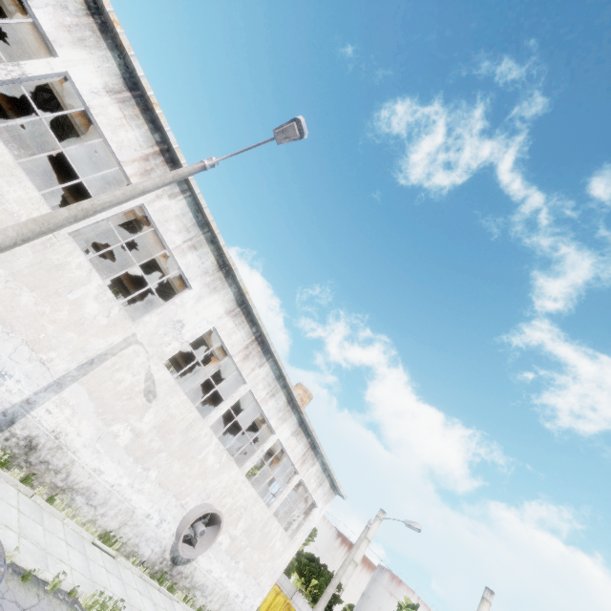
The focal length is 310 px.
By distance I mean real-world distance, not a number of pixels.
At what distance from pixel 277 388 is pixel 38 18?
54.1 feet

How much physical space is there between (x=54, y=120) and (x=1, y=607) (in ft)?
79.3

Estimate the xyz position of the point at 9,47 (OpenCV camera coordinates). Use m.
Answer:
(-16.93, -14.75, 17.45)

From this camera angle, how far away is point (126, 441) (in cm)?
1205

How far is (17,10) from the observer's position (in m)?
10.4

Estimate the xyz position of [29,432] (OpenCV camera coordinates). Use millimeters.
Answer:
(-9004, 4152, 9953)

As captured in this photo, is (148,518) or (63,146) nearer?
(148,518)

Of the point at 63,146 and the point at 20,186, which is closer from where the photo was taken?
the point at 20,186

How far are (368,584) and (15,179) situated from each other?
261ft

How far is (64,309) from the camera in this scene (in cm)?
1012

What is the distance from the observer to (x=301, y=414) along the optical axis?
18.6 m

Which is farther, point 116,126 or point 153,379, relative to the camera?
point 153,379

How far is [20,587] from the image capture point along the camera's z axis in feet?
22.2

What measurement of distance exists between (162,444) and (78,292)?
7.12 m

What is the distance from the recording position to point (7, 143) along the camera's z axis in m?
65.9

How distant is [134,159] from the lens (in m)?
10.9

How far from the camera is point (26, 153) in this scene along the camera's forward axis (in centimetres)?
2194

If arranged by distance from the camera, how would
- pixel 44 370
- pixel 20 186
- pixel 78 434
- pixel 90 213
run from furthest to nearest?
pixel 78 434, pixel 44 370, pixel 20 186, pixel 90 213

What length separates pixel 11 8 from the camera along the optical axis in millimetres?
10297

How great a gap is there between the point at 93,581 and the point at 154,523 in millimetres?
4088

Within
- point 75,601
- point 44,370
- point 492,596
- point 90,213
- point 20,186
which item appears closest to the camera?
point 90,213

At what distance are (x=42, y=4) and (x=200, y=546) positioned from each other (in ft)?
69.7

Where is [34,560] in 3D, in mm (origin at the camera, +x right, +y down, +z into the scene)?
(-6904, 6514, 7793)
